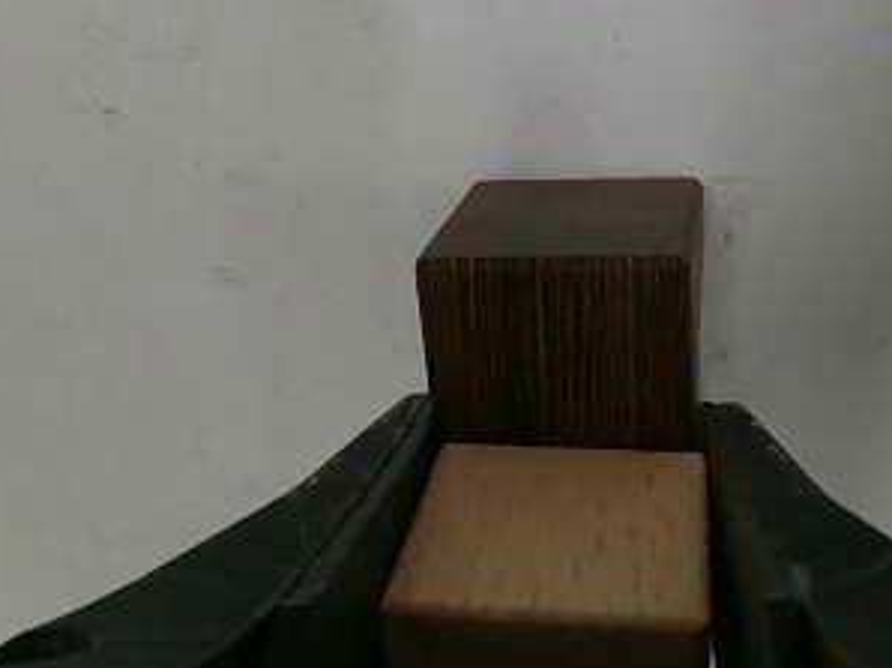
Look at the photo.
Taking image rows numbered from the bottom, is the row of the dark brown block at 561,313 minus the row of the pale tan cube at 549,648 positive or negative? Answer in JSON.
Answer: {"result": "positive"}
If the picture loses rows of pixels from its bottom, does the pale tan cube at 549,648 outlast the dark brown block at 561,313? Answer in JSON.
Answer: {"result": "no"}
